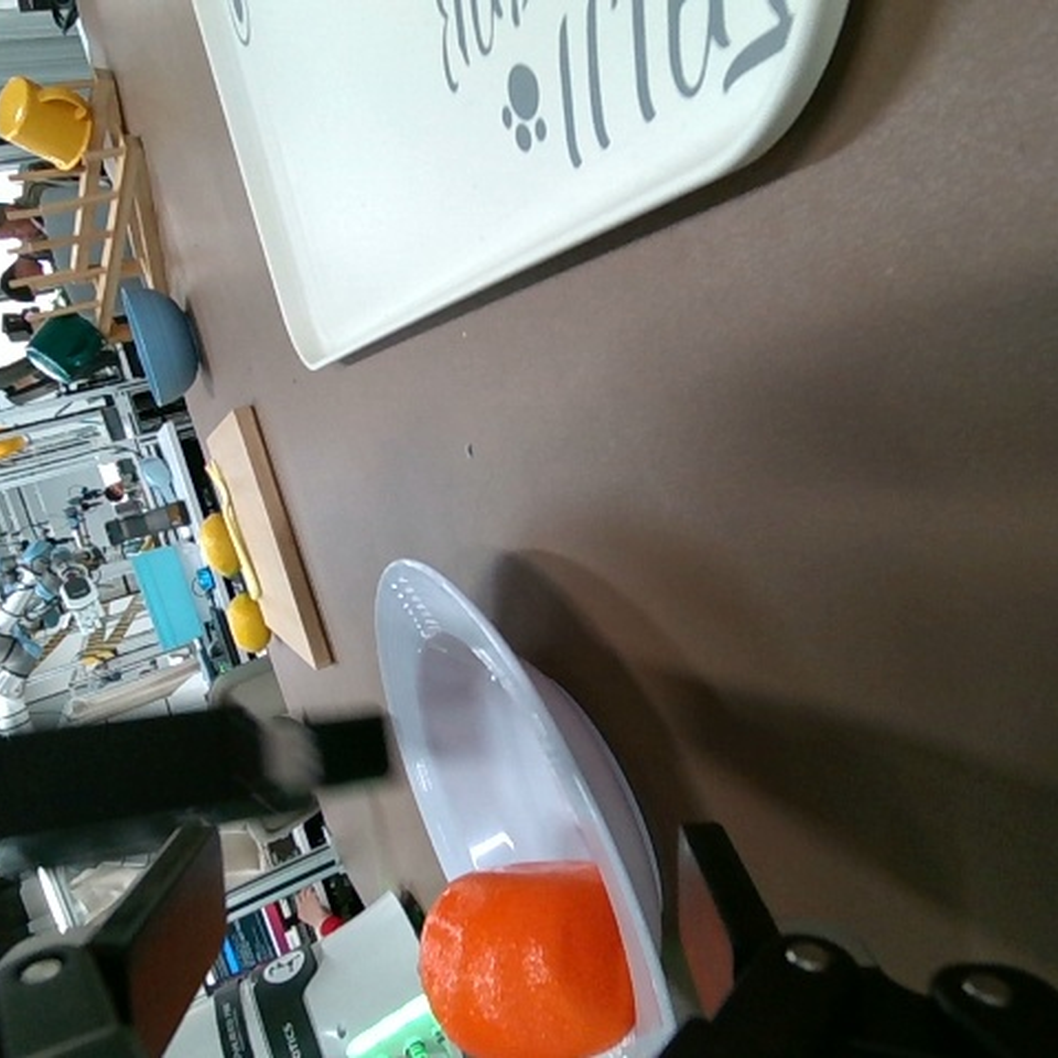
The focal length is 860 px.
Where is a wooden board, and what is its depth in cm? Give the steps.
Pixel: (234, 441)
Edge pixels: (226, 417), (307, 661)
Size in pixels = sqrt((307 - 226)**2 + (661 - 417)**2) = 257 px
Actual size ~ 24.3 cm
Distance from the camera = focal length * actual size / size in pixels = 860 * 24.3 / 257 = 81.3 cm
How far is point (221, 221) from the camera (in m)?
0.610
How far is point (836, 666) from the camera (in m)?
0.172
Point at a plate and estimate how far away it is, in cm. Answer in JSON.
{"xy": [514, 776], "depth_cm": 35.7}
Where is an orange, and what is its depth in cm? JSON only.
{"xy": [525, 975], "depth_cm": 24.2}
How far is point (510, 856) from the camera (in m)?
0.375
